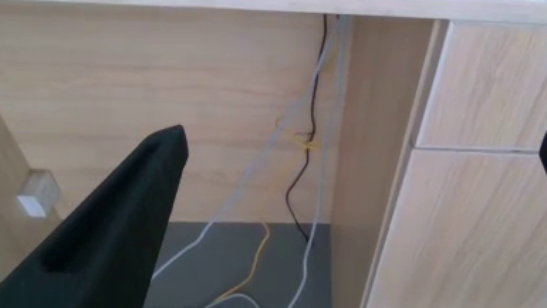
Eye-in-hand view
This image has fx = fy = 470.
depth of the spot at (x=324, y=17)
[a] 866 mm
[b] 509 mm
a
dist the spot at (x=324, y=17) to the spot at (x=220, y=166)?
[a] 812 mm
[b] 478 mm
b
So how far away from us is the spot at (x=220, y=166) in this picture?
[a] 4285 mm
[b] 1181 mm
[c] 2250 mm
[d] 620 mm
b
